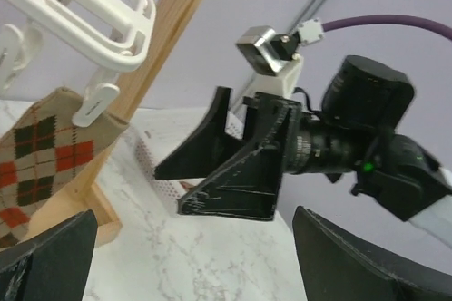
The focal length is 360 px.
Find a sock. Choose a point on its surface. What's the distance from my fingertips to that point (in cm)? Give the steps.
Where the fingertips would meet: at (192, 216), depth ≈ 14.9 cm
Sock: at (44, 150), depth ≈ 31.4 cm
Ahead = object depth - fingertip depth = 31.4 - 14.9 = 16.5 cm
Right of the fingertips ≈ -13.3 cm
Down from the fingertips ≈ -3.8 cm
Straight-line distance = √(ahead² + right² + down²) = √(16.5² + (-13.3)² + (-3.8)²) = 21.5 cm
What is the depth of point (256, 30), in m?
0.322
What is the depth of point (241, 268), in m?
0.784
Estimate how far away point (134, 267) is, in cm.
64.9
